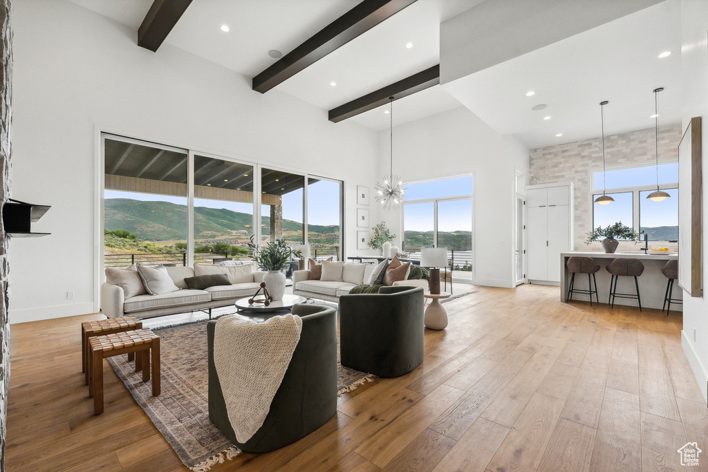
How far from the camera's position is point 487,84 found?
4961 millimetres

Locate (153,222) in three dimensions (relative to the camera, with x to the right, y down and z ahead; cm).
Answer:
(-329, -22, 527)

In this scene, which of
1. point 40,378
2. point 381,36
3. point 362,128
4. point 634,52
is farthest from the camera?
point 362,128

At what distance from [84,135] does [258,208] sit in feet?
9.54

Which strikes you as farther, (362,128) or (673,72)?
(362,128)

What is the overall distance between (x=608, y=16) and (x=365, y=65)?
3667mm

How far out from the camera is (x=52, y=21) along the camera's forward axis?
4316mm

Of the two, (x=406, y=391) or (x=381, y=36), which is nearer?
(x=406, y=391)

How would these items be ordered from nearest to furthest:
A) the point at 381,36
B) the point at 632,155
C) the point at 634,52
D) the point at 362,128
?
the point at 634,52 < the point at 381,36 < the point at 632,155 < the point at 362,128

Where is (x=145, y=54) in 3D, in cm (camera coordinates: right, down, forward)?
(-333, -290, 512)

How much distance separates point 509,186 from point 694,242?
484 cm

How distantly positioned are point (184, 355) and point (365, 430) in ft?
6.49

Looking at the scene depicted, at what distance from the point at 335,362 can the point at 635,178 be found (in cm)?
825

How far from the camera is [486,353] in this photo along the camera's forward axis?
3.06m

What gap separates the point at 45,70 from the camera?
14.0 feet

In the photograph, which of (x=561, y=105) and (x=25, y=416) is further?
(x=561, y=105)

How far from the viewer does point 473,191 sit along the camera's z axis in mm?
7793

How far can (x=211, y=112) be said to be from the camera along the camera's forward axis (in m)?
5.87

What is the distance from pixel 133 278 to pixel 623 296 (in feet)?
23.5

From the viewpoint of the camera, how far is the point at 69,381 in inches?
97.0

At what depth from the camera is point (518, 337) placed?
3.56 meters

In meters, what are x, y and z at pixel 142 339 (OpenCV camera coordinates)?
(-1.48, 0.73, 2.24)

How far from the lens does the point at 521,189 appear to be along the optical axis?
7836 millimetres
